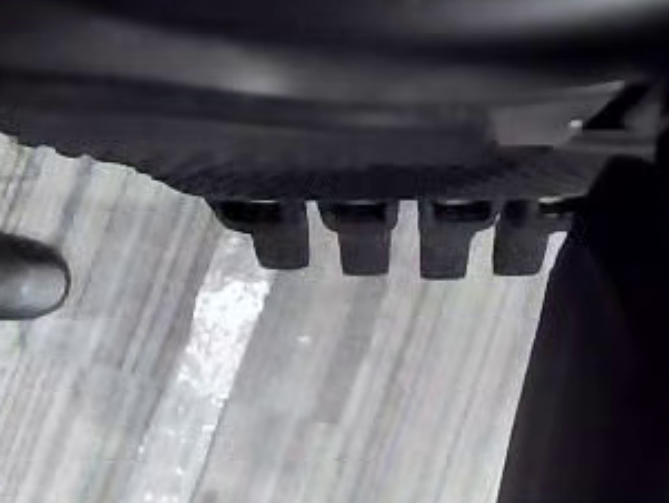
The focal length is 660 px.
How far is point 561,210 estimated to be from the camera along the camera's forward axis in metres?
0.116

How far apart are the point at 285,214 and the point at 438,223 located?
32 millimetres

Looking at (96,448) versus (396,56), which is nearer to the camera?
(396,56)

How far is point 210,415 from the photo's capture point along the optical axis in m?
0.622

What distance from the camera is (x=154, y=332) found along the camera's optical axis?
618 mm

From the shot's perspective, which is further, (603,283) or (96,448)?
(96,448)

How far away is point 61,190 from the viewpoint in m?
0.612

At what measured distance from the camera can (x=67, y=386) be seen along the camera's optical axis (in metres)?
0.606

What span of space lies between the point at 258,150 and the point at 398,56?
23mm

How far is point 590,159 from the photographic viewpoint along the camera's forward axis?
0.070 meters

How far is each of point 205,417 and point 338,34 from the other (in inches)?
23.95

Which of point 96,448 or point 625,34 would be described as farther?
point 96,448

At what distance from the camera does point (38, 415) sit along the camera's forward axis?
601mm

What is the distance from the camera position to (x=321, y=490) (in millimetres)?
631

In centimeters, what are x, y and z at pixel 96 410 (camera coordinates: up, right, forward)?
(-14.3, -21.0, 60.8)

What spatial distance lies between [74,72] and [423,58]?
2.8cm

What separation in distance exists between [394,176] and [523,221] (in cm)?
5.2

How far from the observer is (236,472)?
2.040 ft

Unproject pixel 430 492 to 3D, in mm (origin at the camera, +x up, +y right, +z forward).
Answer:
(-243, 96, 644)

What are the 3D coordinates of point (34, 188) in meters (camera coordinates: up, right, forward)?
(0.051, -0.253, 0.608)
